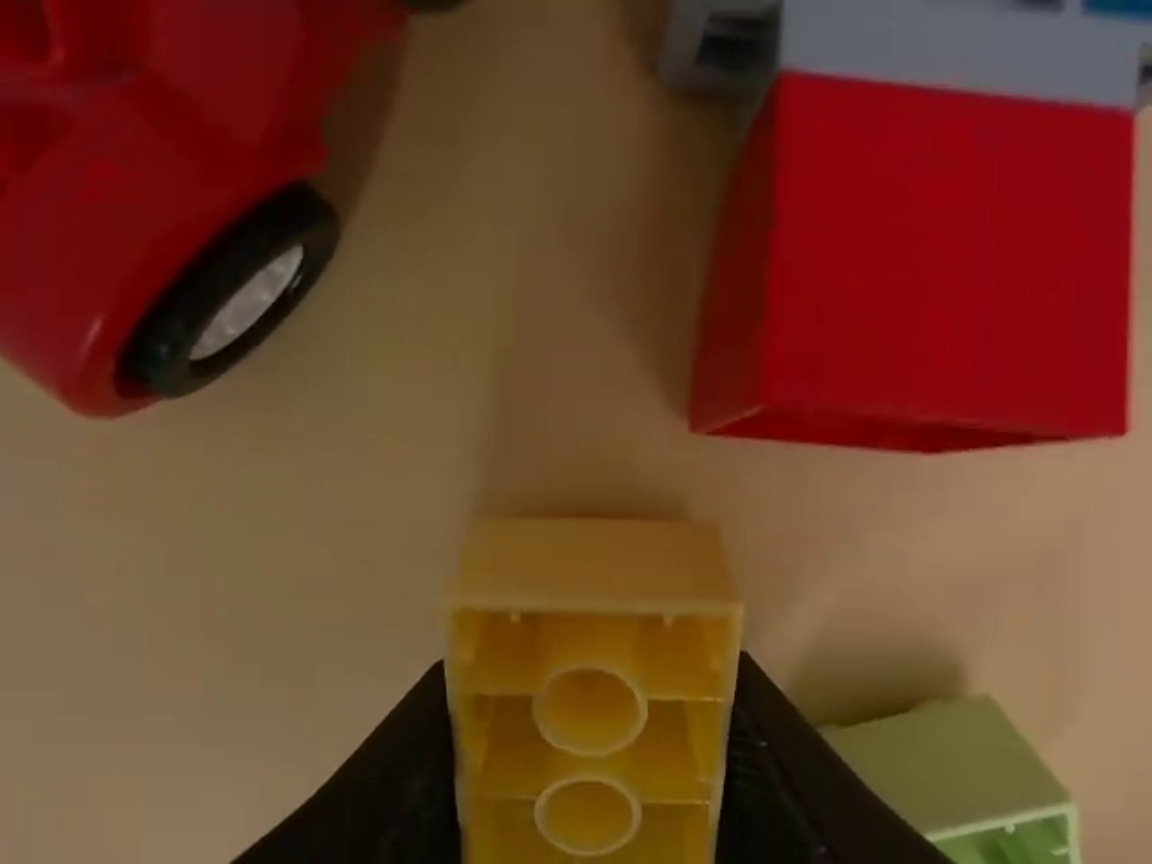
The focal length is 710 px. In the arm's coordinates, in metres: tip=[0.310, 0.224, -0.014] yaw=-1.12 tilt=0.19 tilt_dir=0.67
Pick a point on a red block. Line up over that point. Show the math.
Red block: at (936, 261)
Going straight down, the gripper lands at: (595, 693)
Gap right in the picture ~ 0.030 m
Gap up in the picture ~ 0.058 m
Picture right, in the arm's axes = (cos(yaw), sin(yaw)) = (cos(-1.12), sin(-1.12)) = (0.436, -0.900)
Picture up, in the arm's axes = (-sin(yaw), cos(yaw)) = (0.900, 0.436)
Move = gap right * picture right + gap up * picture up = 0.030 * (0.436, -0.900) + 0.058 * (0.900, 0.436) = (0.065, -0.002) m
Target = tip + move = (0.310, 0.224) + (0.065, -0.002) = (0.375, 0.222) m
Length of the move = sqrt(0.065**2 + (-0.002)**2) = 0.065 m
Lined up before the move (within 0.02 m)? 0.065 >= 0.02, so no
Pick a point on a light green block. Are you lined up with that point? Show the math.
Light green block: at (954, 776)
Going straight down, the gripper lands at: (595, 693)
Gap right in the picture ~ 0.045 m
Gap up in the picture ~ -0.007 m
Picture right, in the arm's axes = (cos(yaw), sin(yaw)) = (cos(-1.12), sin(-1.12)) = (0.436, -0.900)
Picture up, in the arm's axes = (-sin(yaw), cos(yaw)) = (0.900, 0.436)
Move = gap right * picture right + gap up * picture up = 0.045 * (0.436, -0.900) + (-0.007) * (0.900, 0.436) = (0.013, -0.044) m
Target = tip + move = (0.310, 0.224) + (0.013, -0.044) = (0.323, 0.180) m
Length of the move = sqrt(0.013**2 + (-0.044)**2) = 0.046 m
Lined up (within 0.02 m)? 0.046 >= 0.02, so no
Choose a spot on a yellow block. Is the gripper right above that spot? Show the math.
Yellow block: at (594, 567)
Going straight down, the gripper lands at: (595, 693)
Gap right in the picture ~ 0.000 m
Gap up in the picture ~ 0.023 m
Picture right, in the arm's axes = (cos(yaw), sin(yaw)) = (cos(-1.12), sin(-1.12)) = (0.436, -0.900)
Picture up, in the arm's axes = (-sin(yaw), cos(yaw)) = (0.900, 0.436)
Move = gap right * picture right + gap up * picture up = 0.000 * (0.436, -0.900) + 0.023 * (0.900, 0.436) = (0.021, 0.010) m
Target = tip + move = (0.310, 0.224) + (0.021, 0.010) = (0.331, 0.234) m
Length of the move = sqrt(0.021**2 + 0.010**2) = 0.023 m
Lined up (within 0.02 m)? 0.023 >= 0.02, so no
